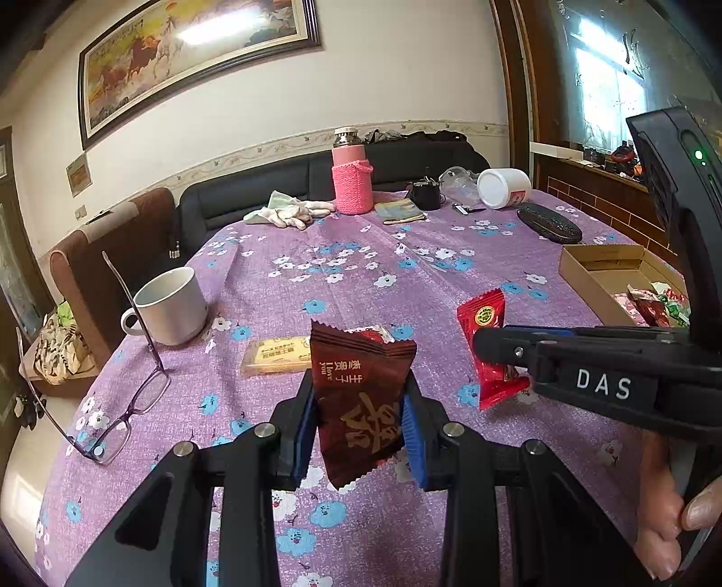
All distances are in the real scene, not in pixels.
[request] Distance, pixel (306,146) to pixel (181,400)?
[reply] 1.64 m
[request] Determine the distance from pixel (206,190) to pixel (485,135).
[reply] 1.81 m
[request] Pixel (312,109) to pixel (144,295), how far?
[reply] 1.57 m
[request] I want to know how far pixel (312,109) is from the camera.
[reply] 1.34 m
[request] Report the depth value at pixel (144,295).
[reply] 0.26 m
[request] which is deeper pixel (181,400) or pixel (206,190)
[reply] Pixel (206,190)
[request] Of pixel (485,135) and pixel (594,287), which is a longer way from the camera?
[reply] Pixel (485,135)
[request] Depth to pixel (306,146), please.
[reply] 1.46 m
